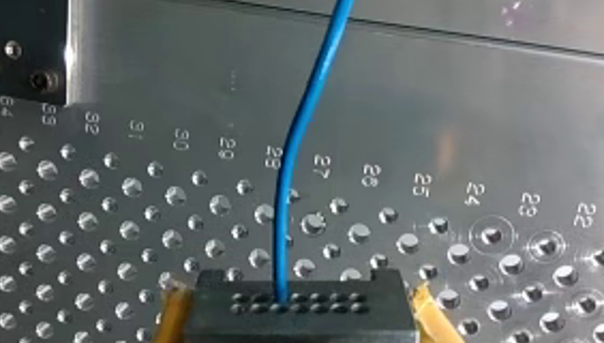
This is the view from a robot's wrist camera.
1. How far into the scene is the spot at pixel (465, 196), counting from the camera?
250mm
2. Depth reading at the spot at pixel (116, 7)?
261mm
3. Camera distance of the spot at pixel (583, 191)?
240mm
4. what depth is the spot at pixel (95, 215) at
285mm
